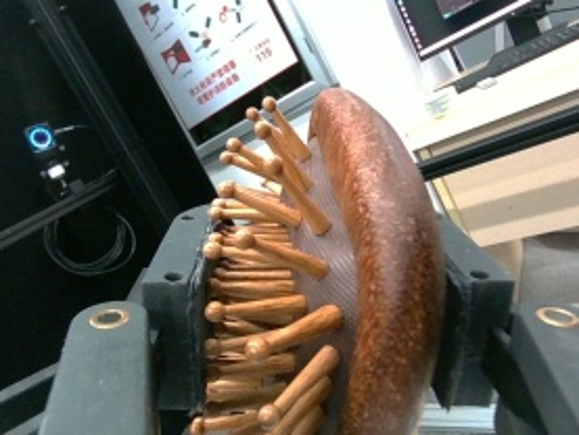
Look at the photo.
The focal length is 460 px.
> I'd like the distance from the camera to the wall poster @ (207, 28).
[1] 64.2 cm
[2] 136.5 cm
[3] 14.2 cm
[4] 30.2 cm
2
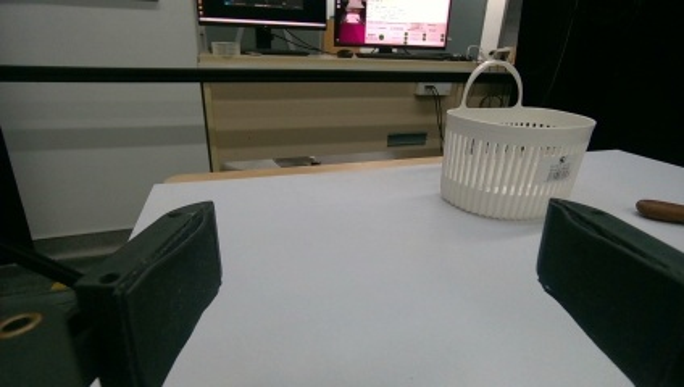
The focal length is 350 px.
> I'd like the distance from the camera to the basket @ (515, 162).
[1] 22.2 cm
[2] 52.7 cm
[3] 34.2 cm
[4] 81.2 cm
3
